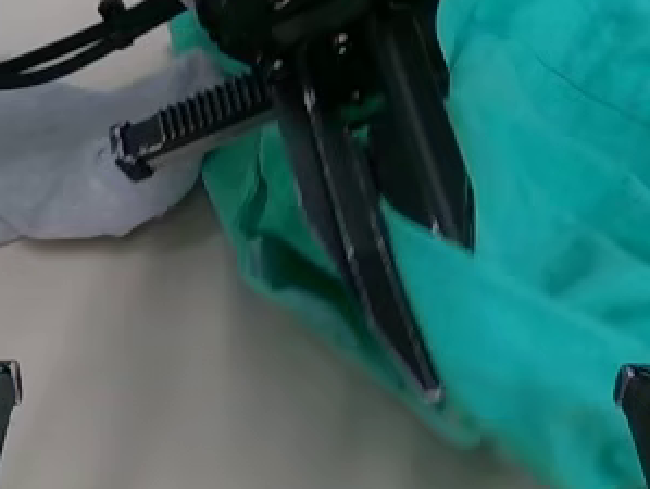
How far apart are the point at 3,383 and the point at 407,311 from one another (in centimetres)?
8.2

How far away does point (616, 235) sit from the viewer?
233 millimetres

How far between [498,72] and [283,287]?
108mm

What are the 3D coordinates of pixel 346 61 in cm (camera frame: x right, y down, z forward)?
(0.4, -3.7, 17.8)

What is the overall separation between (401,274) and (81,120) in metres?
0.213

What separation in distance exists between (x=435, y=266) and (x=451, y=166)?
0.022m

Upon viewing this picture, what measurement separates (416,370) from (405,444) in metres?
0.065

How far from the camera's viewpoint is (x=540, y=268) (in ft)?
0.743

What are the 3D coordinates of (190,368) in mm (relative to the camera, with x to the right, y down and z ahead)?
(-41, 37, 247)

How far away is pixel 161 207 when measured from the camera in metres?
0.291

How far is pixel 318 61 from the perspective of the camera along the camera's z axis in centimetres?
17.5

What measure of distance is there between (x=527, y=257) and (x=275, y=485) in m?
0.090

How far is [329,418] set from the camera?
0.224 m

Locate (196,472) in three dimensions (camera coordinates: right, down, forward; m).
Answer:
(-0.035, 0.061, 0.220)

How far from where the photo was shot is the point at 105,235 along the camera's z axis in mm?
297

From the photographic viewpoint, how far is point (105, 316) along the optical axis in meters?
0.269

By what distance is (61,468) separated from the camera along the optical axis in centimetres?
22.8

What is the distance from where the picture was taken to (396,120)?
0.176 m
